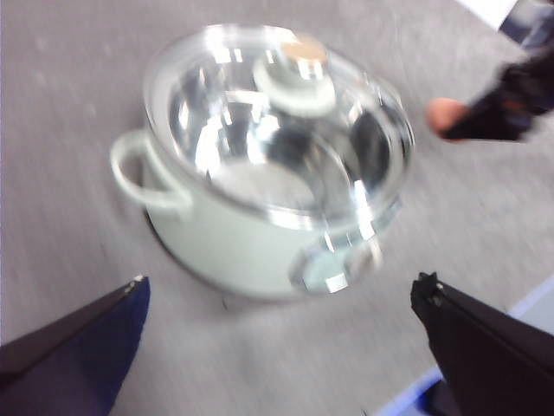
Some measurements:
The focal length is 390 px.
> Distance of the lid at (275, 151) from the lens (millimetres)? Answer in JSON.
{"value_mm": 468}
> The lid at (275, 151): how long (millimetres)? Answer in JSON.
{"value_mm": 232}
